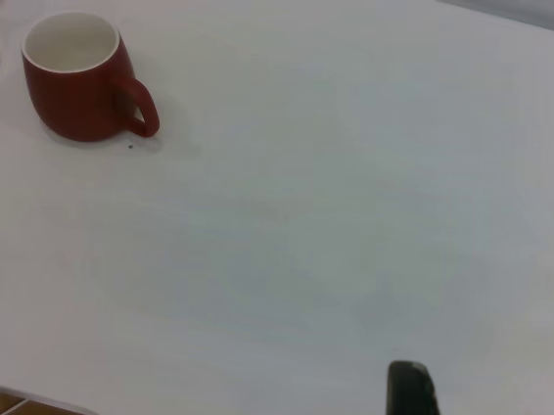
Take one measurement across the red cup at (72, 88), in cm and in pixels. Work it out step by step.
Physical size ~ 9.5 cm
Endpoints: (34, 108), (130, 61)
Size in the image = sqrt((130 - 34)**2 + (108 - 61)**2) = 107 px
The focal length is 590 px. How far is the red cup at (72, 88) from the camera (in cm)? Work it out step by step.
Depth = focal length * physical size / size in the image = 590 * 9.5 / 107 = 52.4 cm
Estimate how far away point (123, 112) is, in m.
0.55
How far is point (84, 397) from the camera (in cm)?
44.9
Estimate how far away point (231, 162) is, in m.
0.57
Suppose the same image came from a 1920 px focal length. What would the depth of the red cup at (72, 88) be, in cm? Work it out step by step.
Depth = focal length * physical size / size in the image = 1920 * 9.5 / 107 = 170.5 cm
